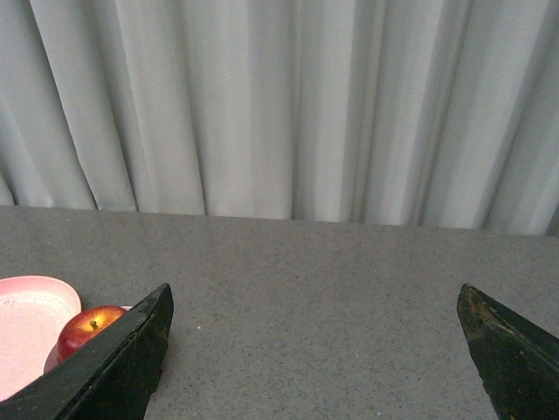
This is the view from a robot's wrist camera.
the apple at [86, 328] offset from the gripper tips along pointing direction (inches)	6.5
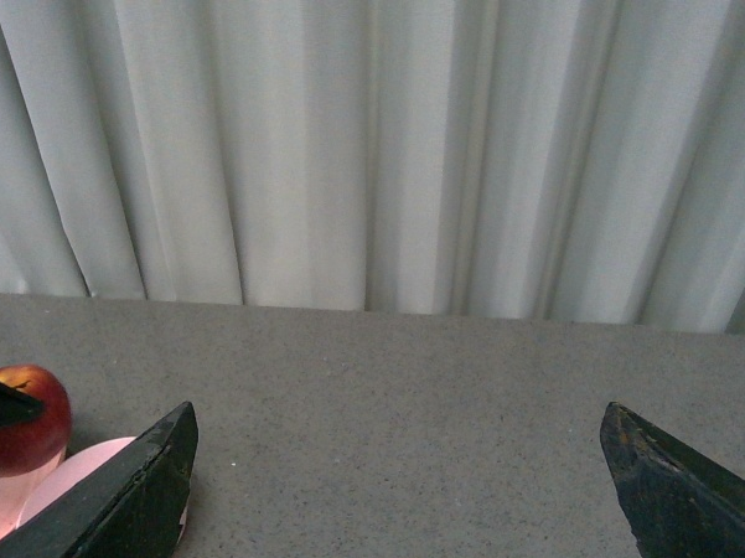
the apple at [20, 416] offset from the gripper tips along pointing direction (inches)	6.6
